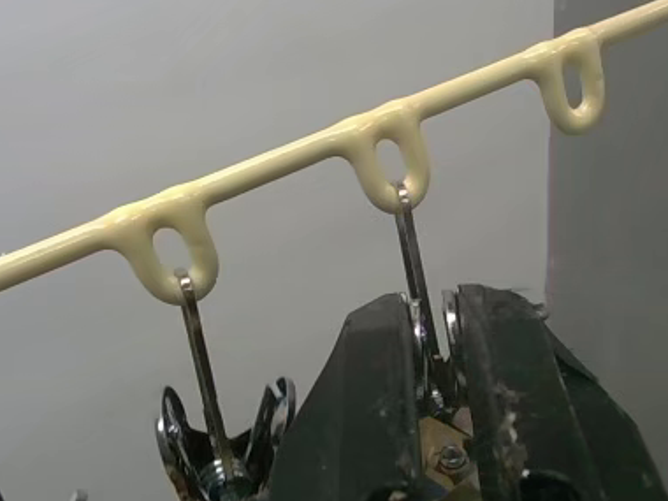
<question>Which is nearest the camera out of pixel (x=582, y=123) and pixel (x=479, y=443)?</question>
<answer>pixel (x=479, y=443)</answer>
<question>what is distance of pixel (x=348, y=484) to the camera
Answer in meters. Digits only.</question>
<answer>0.067</answer>
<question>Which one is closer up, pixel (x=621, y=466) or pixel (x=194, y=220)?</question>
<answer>pixel (x=621, y=466)</answer>
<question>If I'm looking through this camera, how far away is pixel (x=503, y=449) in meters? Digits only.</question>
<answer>0.068</answer>
